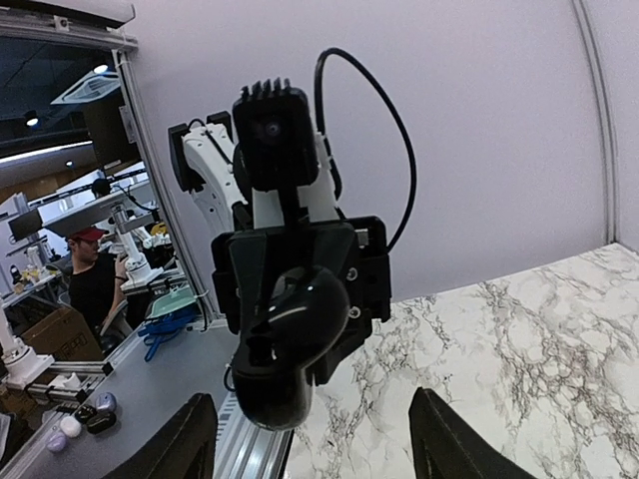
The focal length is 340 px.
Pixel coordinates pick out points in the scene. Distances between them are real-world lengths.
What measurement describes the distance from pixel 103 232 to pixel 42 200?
97.92 inches

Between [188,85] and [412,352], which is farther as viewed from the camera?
[188,85]

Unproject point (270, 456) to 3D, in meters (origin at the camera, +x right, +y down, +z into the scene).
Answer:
(-0.054, 0.289, 0.389)

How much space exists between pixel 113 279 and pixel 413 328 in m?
1.60

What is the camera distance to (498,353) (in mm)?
439

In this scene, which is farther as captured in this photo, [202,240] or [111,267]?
[111,267]

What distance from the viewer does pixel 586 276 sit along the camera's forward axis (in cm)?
51.3

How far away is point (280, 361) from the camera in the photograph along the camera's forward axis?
8.7cm

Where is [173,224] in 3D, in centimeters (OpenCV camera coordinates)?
(-32.9, -3.2, 78.0)

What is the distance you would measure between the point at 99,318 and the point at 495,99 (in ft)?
6.29

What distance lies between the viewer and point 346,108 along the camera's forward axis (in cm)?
64.8

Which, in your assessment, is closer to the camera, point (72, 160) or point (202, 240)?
point (202, 240)

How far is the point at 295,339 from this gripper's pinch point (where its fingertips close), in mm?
25

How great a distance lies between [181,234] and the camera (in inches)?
31.26

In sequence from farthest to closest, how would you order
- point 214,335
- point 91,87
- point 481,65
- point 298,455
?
point 91,87, point 214,335, point 481,65, point 298,455

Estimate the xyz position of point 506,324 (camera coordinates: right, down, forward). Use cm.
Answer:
(32.3, 14.4, 49.4)

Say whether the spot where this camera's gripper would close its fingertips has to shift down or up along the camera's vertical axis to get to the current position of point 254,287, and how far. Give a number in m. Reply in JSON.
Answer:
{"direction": "up", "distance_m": 0.029}

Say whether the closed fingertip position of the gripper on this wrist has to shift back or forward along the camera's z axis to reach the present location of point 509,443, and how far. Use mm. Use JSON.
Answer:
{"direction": "forward", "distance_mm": 201}

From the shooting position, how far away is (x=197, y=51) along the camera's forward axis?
0.65 metres

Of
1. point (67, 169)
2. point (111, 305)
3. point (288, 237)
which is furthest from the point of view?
point (67, 169)

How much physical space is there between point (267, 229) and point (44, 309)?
3357 millimetres

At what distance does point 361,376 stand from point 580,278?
456 millimetres

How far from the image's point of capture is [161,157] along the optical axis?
0.74m

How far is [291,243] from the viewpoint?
0.592 ft

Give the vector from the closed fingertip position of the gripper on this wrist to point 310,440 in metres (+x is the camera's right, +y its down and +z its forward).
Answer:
(-0.002, 0.216, 0.307)

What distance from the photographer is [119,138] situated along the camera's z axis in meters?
0.84

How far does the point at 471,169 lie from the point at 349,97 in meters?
0.29
